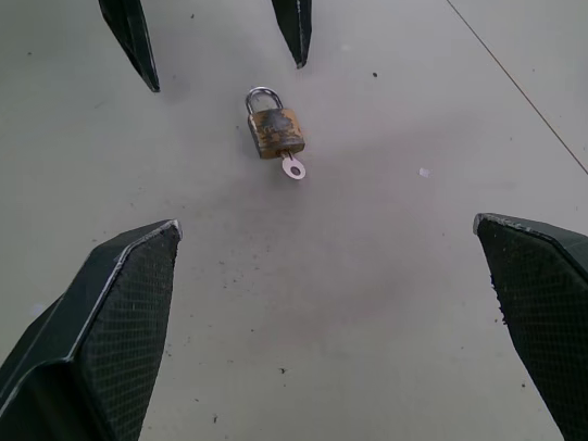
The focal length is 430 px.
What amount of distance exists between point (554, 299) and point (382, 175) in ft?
0.52

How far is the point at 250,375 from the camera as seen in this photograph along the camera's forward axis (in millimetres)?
165

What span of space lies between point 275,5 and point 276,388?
177mm

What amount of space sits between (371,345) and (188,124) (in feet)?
0.47

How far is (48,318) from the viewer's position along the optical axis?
0.06 metres

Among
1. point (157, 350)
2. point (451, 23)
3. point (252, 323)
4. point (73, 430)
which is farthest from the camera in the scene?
point (451, 23)

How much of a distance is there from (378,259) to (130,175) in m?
0.12

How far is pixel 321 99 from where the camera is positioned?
0.24 meters

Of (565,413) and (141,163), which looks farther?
(141,163)

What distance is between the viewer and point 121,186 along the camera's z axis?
20.1 cm

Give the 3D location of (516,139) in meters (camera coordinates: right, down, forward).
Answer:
(0.136, -0.049, 0.259)

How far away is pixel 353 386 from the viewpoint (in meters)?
0.17

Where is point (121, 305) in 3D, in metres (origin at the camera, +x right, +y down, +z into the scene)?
(-0.028, 0.014, 0.068)

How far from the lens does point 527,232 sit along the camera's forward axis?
8.2 centimetres

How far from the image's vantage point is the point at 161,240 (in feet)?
0.30

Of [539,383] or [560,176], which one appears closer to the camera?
[539,383]

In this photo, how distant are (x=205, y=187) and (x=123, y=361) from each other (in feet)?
0.48

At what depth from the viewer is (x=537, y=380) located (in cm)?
7.9

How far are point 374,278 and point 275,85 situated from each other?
0.12m

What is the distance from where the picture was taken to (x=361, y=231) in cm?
21.0

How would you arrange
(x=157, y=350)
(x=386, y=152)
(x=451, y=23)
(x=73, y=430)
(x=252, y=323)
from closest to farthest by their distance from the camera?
(x=73, y=430)
(x=157, y=350)
(x=252, y=323)
(x=386, y=152)
(x=451, y=23)

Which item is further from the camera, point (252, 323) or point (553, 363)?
point (252, 323)

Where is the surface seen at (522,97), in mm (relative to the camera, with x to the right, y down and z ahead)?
(150, -81, 277)
